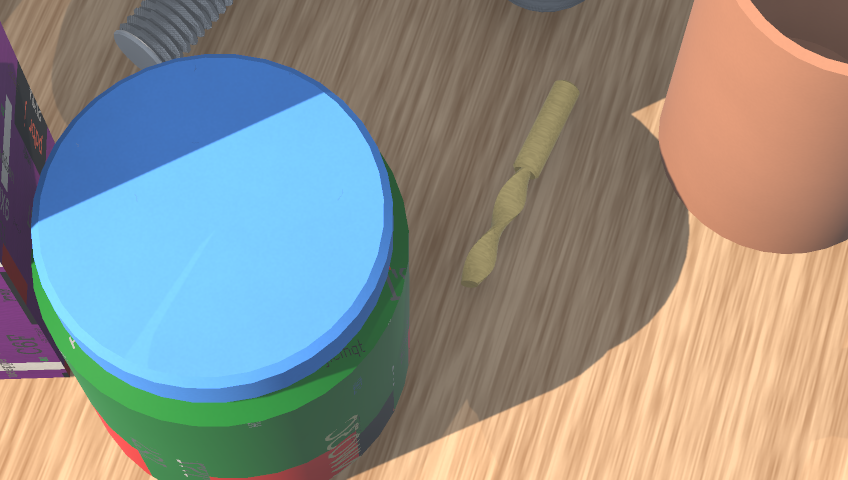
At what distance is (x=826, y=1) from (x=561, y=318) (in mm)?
117

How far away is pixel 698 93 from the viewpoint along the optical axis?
465 mm

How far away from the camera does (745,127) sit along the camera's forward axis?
45.2 cm

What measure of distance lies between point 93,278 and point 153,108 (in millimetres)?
43

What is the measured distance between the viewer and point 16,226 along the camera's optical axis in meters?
0.431

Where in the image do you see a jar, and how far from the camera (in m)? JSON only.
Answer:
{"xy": [226, 270], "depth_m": 0.400}

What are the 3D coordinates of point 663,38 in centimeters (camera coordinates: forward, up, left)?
(53.5, 6.0, -7.1)

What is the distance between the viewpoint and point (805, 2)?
51.1cm

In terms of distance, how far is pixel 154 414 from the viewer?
0.408 metres

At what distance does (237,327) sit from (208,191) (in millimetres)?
33

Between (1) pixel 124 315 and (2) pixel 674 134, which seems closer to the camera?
(1) pixel 124 315

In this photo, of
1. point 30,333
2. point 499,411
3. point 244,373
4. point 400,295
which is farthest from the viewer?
point 499,411

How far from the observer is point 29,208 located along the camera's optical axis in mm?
447

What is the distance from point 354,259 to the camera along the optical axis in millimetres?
401

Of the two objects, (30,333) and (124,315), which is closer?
(124,315)

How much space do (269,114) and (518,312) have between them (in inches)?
4.71

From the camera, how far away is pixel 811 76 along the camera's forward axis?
414 mm

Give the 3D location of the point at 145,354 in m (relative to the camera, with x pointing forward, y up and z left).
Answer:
(0.393, -0.025, 0.061)
